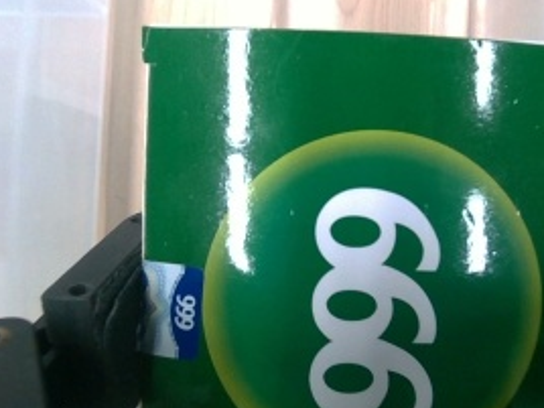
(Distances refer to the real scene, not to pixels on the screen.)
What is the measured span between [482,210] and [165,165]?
2.04 inches

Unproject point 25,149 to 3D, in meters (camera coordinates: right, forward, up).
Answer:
(-0.127, 0.239, 0.029)

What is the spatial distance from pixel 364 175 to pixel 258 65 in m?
0.024

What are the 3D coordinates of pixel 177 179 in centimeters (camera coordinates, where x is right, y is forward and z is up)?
(-1.5, 7.4, 0.4)

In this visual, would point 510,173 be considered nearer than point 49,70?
Yes

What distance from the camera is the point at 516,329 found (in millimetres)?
69

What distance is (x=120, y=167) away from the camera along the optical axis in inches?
9.06

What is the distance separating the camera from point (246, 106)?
0.071m

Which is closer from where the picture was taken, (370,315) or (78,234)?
(370,315)

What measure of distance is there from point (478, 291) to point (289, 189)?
0.035m

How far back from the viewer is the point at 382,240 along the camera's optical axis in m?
0.070

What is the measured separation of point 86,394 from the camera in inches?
2.77

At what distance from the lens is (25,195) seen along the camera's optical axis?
0.782 feet

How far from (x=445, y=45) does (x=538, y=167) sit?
0.025 meters

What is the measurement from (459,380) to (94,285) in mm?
60

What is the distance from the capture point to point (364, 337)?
0.071 meters

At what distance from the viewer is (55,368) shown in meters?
0.069

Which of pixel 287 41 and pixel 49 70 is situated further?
pixel 49 70

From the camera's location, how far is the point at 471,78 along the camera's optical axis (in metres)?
0.067

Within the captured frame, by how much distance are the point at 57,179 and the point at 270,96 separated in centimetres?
19.8

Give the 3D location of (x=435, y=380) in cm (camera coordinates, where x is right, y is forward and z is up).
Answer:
(2.7, 7.0, -2.9)
